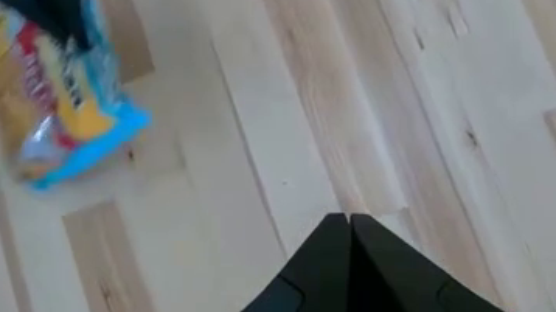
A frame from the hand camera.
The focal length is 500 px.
* **lateral gap to the packet at (x=69, y=115):** 14.2 cm left.
* **distance camera to the packet at (x=69, y=115):** 28.2 cm.
